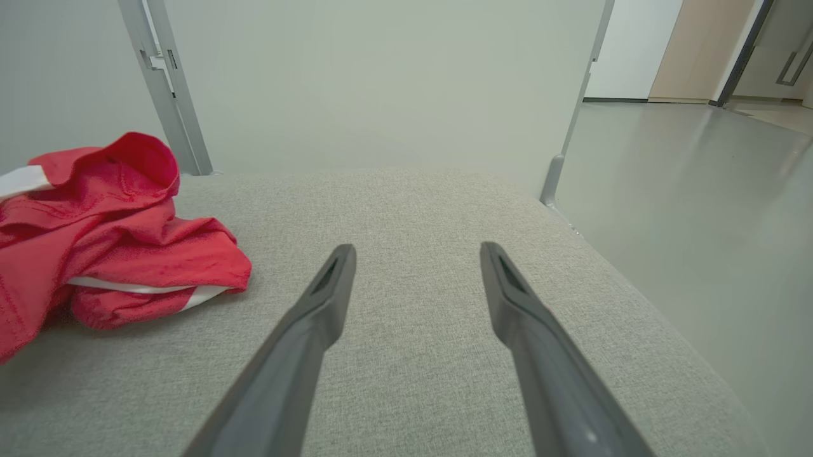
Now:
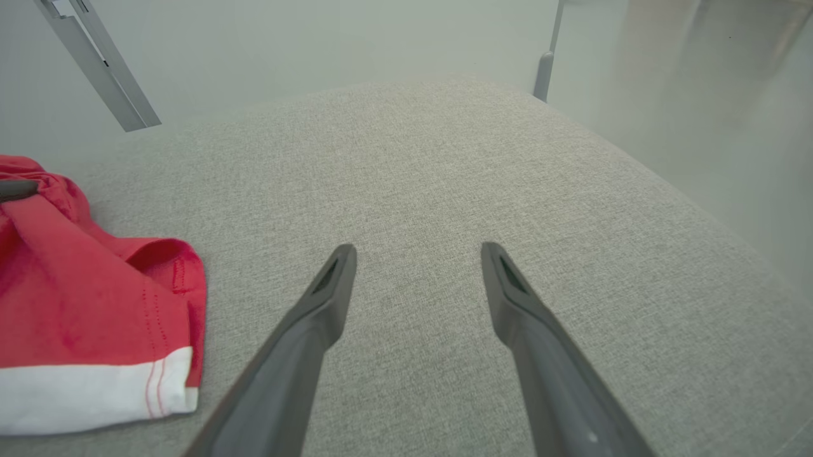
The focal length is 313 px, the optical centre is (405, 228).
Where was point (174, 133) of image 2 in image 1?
[233, 192]
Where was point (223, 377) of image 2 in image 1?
hidden
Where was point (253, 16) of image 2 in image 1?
[311, 98]
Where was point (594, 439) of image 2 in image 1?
on the gripper
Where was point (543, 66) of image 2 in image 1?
[553, 167]
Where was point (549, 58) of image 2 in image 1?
[559, 160]
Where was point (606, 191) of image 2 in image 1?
[585, 304]
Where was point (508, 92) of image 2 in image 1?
[516, 200]
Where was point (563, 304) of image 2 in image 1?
hidden
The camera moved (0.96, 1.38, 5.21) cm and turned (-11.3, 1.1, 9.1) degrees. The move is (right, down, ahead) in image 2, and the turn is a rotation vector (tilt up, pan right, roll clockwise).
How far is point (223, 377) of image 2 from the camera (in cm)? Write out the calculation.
Same point in image 1: hidden, so can't triangulate
Depth ≈ 14.4 cm
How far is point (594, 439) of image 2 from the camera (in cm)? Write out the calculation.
Same point in image 1: it moves with the camera, so can't triangulate
Depth ≈ 5.1 cm
